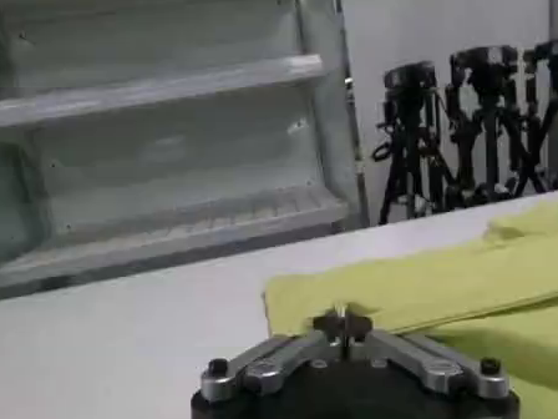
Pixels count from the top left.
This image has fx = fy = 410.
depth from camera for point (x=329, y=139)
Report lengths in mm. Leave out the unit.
1165
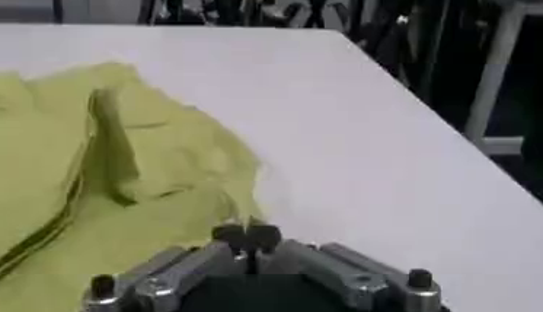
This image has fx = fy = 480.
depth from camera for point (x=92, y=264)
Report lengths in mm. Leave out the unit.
249
